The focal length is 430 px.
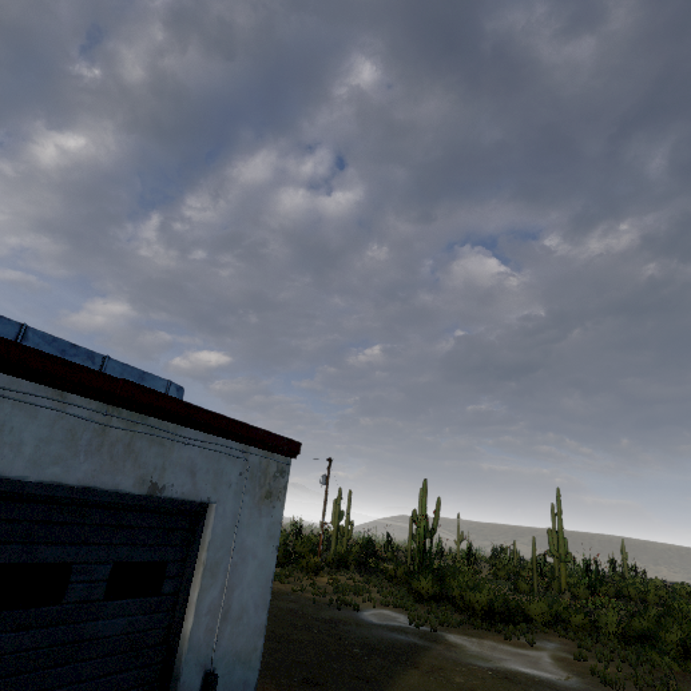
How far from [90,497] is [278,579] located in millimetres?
24201

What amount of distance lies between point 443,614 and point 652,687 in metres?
8.78

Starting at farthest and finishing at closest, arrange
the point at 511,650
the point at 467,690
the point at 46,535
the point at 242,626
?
the point at 511,650 → the point at 467,690 → the point at 242,626 → the point at 46,535

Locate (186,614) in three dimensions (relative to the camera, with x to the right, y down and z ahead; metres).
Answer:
(-1.82, 3.08, 4.74)

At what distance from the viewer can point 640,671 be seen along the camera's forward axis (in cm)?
1628

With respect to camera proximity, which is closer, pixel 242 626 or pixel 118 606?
pixel 118 606

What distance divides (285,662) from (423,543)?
21272 mm

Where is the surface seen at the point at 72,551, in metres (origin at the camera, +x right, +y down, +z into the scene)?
(-2.55, 1.93, 3.84)

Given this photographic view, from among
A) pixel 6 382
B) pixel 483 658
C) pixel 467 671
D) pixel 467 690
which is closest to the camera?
pixel 6 382

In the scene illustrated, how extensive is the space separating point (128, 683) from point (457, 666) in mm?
12086

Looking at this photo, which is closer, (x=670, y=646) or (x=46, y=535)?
(x=46, y=535)

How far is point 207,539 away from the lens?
4.99 meters

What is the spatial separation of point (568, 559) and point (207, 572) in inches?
1792

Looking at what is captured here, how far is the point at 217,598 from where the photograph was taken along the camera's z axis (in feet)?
16.5

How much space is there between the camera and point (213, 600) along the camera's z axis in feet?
16.3

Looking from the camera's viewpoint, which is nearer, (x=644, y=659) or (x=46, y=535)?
(x=46, y=535)

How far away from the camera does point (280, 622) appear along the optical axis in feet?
48.0

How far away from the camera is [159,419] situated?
4.56 m

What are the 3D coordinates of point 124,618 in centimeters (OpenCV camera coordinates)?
(-225, 279, 420)

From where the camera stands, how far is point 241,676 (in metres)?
5.22

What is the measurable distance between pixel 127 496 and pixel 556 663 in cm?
1793

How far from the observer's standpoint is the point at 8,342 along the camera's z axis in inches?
132

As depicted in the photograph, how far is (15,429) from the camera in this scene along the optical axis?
11.2 feet
